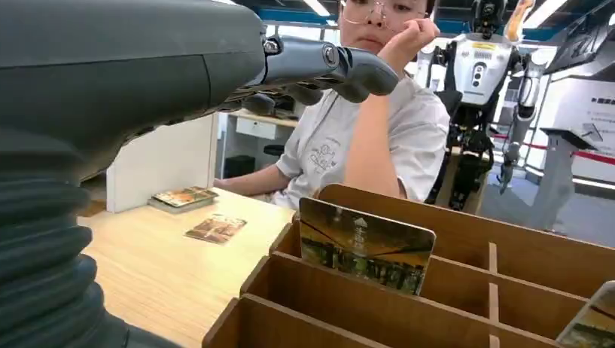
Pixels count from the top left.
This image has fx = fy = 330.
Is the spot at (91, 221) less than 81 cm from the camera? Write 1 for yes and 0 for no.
1
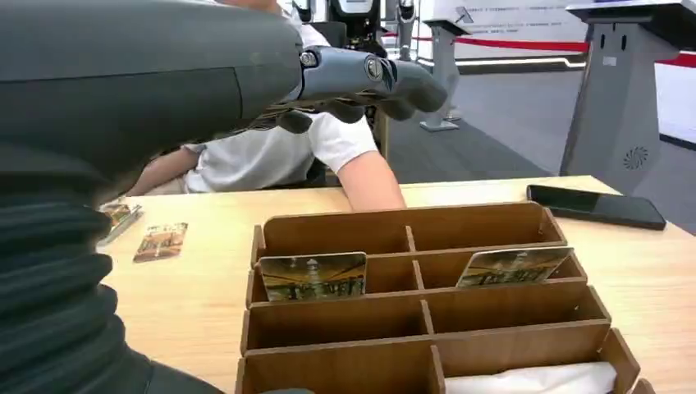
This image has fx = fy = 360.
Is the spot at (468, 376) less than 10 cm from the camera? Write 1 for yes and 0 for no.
0
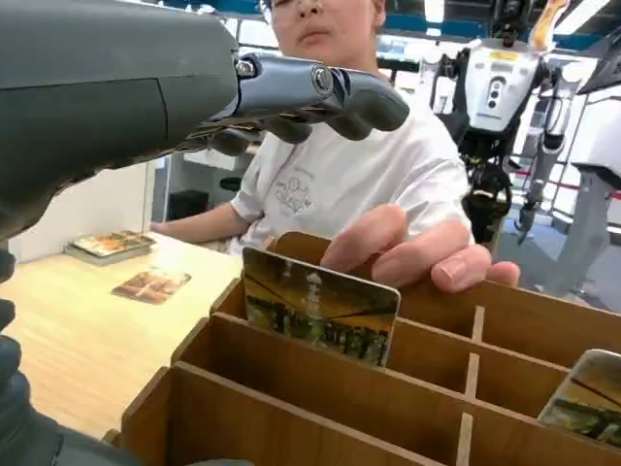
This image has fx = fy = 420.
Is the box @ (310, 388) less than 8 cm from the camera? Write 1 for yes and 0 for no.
0
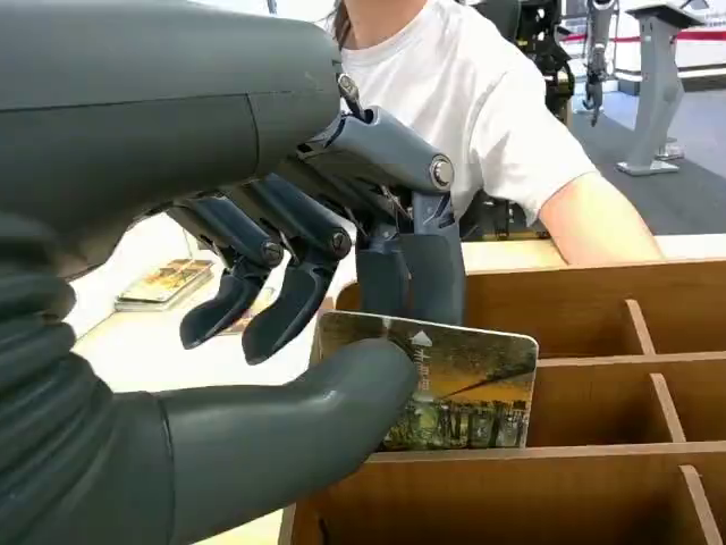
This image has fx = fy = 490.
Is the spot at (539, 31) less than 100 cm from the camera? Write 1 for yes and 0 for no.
0
